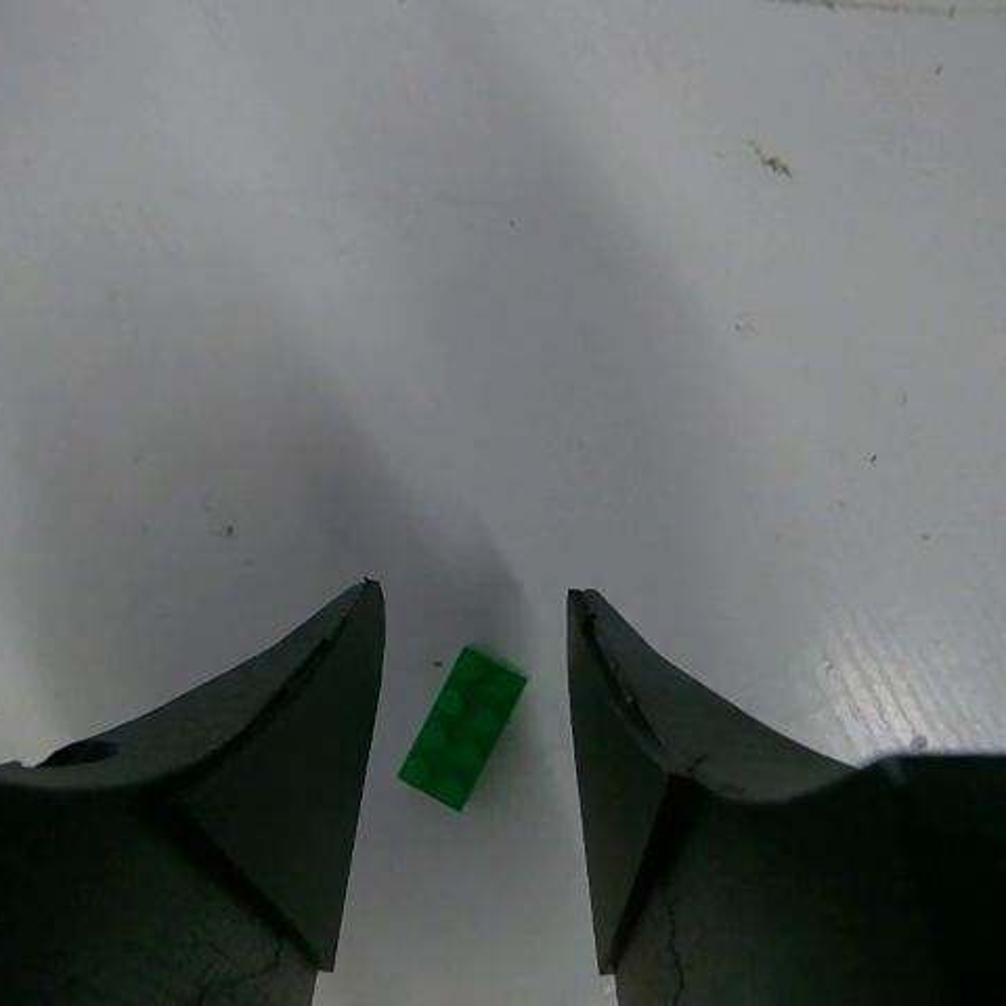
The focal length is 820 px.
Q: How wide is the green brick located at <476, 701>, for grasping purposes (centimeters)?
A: 1.5 cm
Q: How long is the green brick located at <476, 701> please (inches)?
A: 1.2 in
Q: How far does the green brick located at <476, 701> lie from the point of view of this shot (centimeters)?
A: 17.5 cm
